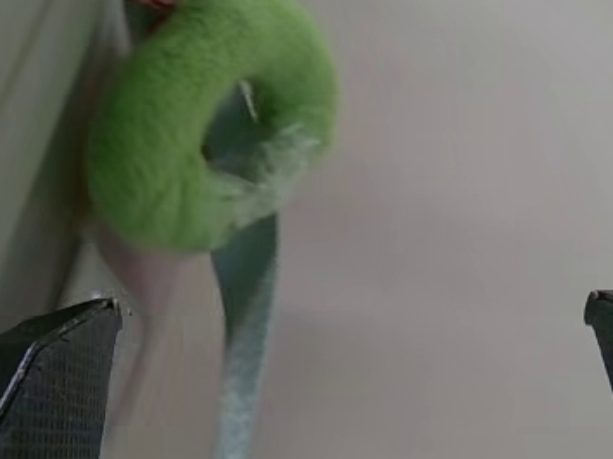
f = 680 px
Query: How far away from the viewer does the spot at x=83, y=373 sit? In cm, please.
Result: That's 8.2 centimetres.
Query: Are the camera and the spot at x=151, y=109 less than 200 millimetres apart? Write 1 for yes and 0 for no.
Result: 1
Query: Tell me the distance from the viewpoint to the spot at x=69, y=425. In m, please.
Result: Its depth is about 0.077 metres.
